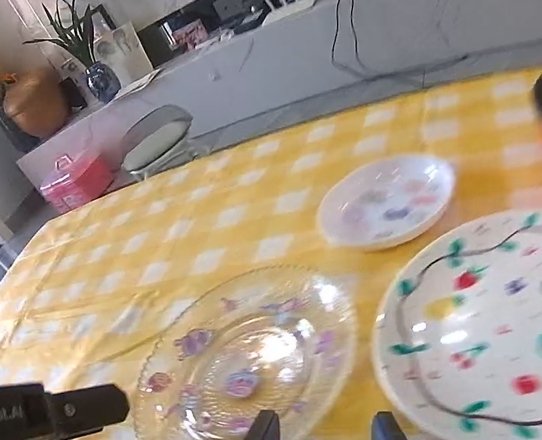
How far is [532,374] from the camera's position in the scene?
181 mm

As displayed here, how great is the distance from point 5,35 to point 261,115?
1498mm

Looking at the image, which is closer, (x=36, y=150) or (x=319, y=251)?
(x=319, y=251)

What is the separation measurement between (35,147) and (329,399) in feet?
7.97

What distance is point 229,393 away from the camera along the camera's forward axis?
26.6 centimetres

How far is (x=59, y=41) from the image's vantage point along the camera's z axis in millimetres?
1950

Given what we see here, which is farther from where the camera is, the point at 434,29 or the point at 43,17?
the point at 43,17

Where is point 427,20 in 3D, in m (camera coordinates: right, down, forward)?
(0.454, -0.627, 1.395)

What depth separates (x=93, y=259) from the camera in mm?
513

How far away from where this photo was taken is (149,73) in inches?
78.22

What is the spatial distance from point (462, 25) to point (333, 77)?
1.501 feet

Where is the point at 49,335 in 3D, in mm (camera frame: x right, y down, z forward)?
(-214, 102, 436)

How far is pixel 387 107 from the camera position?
45.3 cm

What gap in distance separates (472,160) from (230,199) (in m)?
0.22

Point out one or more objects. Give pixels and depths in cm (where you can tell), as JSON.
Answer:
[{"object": "fruit-painted white plate", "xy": [524, 322], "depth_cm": 20.3}, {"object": "glass plate", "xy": [247, 356]}, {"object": "small white plate", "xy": [387, 199], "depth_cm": 33.2}]

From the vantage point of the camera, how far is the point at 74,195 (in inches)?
79.12

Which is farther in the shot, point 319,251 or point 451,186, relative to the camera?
point 319,251

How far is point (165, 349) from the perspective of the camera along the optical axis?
0.33 metres
